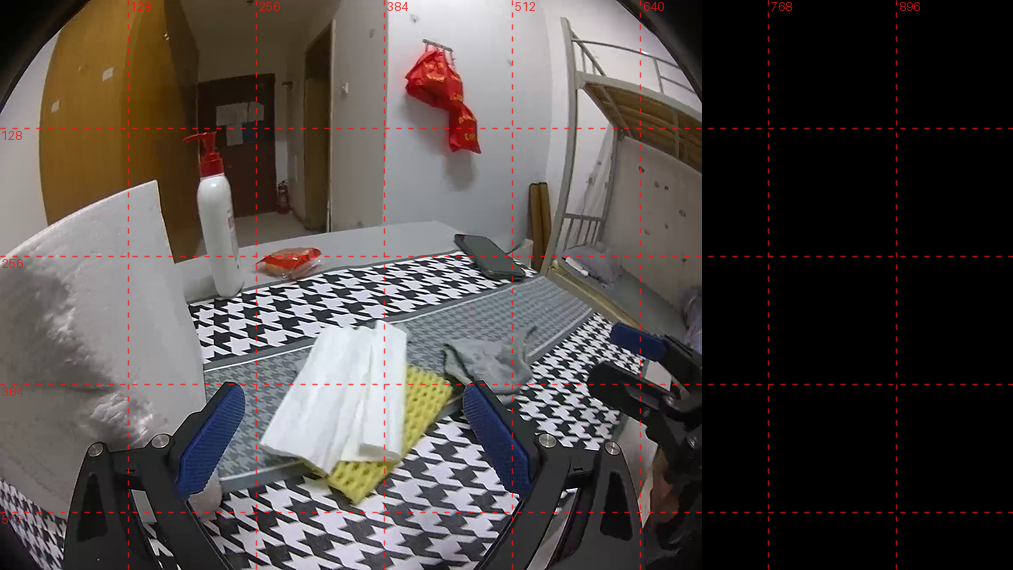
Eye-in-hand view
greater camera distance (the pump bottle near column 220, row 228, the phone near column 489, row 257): the phone
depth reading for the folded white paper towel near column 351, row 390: 16.3 cm
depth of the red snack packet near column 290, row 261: 34.3 cm
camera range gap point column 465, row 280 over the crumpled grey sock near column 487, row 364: 16.4 cm
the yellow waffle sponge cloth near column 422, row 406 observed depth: 17.2 cm
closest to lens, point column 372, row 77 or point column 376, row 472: point column 376, row 472
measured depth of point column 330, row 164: 186.3 cm
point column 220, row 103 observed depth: 244.8 cm
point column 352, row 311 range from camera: 28.8 cm
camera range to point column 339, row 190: 180.3 cm
